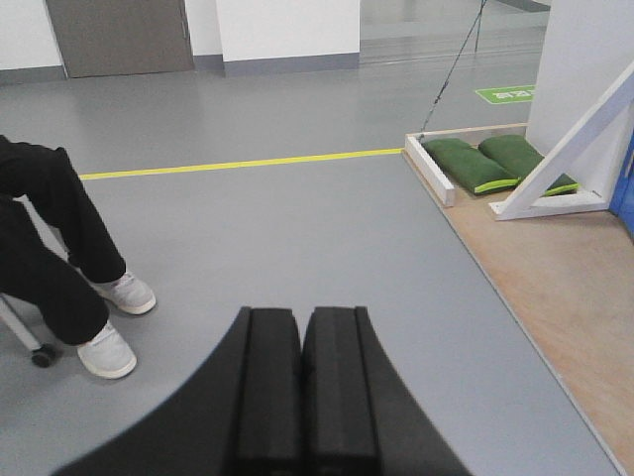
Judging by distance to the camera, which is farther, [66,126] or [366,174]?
[66,126]

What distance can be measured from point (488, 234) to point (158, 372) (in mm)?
1136

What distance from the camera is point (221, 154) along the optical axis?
2.401 meters

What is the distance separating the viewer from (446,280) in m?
1.509

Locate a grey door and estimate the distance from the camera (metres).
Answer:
[115, 35], 3.543 metres

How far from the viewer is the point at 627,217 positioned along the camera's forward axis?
5.451ft

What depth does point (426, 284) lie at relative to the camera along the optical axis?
4.907 ft

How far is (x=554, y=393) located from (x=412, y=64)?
2.808m

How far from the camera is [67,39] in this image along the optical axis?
11.571 ft

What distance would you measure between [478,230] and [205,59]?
2.661 m

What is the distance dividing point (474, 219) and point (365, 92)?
152.9 cm

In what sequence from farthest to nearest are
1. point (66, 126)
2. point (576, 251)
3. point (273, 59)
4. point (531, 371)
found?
point (273, 59)
point (66, 126)
point (576, 251)
point (531, 371)

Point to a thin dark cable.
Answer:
[445,84]

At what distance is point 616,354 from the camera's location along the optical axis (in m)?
1.216

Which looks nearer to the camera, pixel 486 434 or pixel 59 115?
pixel 486 434

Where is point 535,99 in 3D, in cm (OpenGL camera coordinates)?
(98.8, 49.9, -211.6)

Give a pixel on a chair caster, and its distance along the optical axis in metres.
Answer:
(41,354), 1.264 metres

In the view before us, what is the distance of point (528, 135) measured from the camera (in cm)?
221.2

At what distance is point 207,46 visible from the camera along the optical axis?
11.854 feet

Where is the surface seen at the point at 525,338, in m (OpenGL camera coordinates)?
(0.576, -0.320, -1.290)
